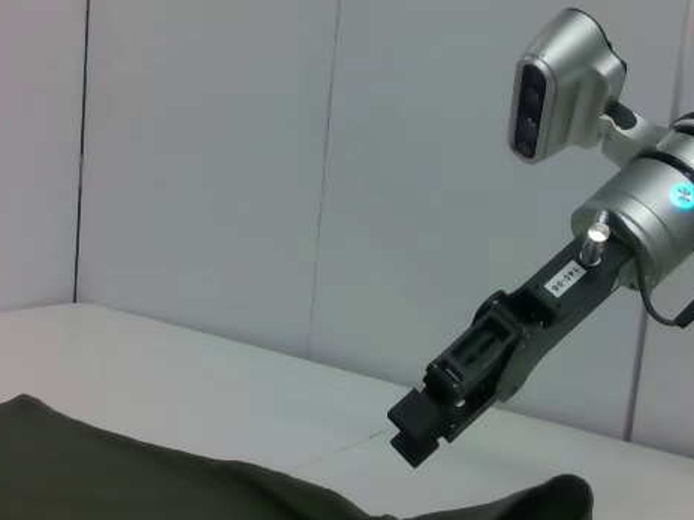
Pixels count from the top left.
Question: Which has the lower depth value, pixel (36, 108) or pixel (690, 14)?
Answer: pixel (690, 14)

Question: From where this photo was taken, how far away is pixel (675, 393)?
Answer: 868 millimeters

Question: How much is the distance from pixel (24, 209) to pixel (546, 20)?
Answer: 685 millimeters

